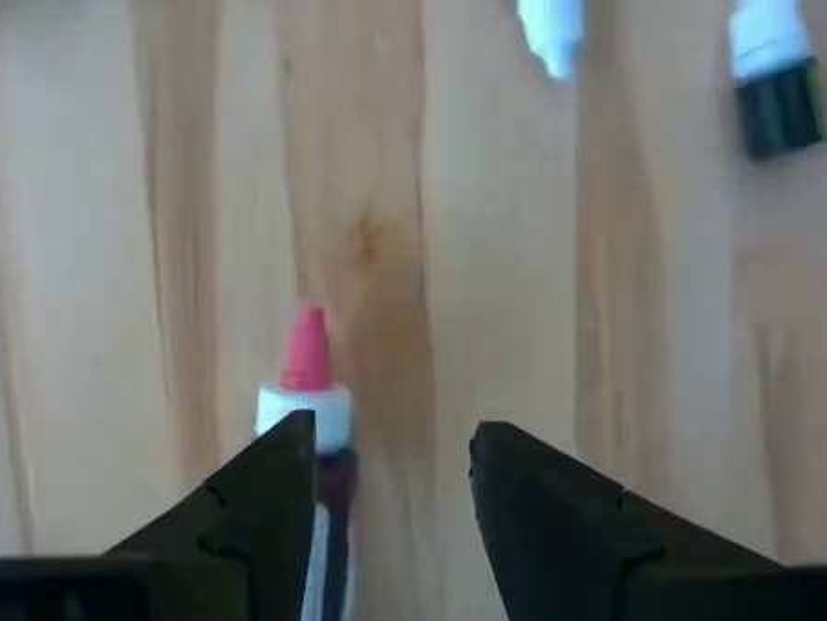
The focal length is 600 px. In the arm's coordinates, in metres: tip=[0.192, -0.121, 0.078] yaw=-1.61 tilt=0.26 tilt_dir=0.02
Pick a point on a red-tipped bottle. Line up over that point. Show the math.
Red-tipped bottle: at (308, 374)
Spot straight below the gripper: (380, 372)
Gap right in the image ≈ -0.023 m
Gap up in the image ≈ 0.000 m
Image right, in the arm's axes = (cos(yaw), sin(yaw)) = (cos(-1.61), sin(-1.61)) = (-0.039, -0.999)
Image up, in the arm's axes = (-sin(yaw), cos(yaw)) = (0.999, -0.039)
Move = gap right × image right + gap up × image up = -0.023 × (-0.039, -0.999) + 0.000 × (0.999, -0.039) = (0.001, 0.023) m
Goal = tip + move = (0.192, -0.121) + (0.001, 0.023) = (0.193, -0.098) m
Length of the move = √(0.001² + 0.023²) = 0.023 m
Lined up already (within 0.02 m)? 0.023 ≥ 0.02, so no
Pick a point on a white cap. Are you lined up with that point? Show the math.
White cap: at (780, 43)
Spot straight below the gripper: (380, 372)
Gap right in the image ≈ 0.109 m
Gap up in the image ≈ 0.095 m
Image right, in the arm's axes = (cos(yaw), sin(yaw)) = (cos(-1.61), sin(-1.61)) = (-0.039, -0.999)
Image up, in the arm's axes = (-sin(yaw), cos(yaw)) = (0.999, -0.039)
Move = gap right × image right + gap up × image up = 0.109 × (-0.039, -0.999) + 0.095 × (0.999, -0.039) = (0.091, -0.113) m
Goal = tip + move = (0.192, -0.121) + (0.091, -0.113) = (0.283, -0.234) m
Length of the move = √(0.091² + (-0.113)²) = 0.145 m
Lined up (within 0.02 m)? 0.145 ≥ 0.02, so no
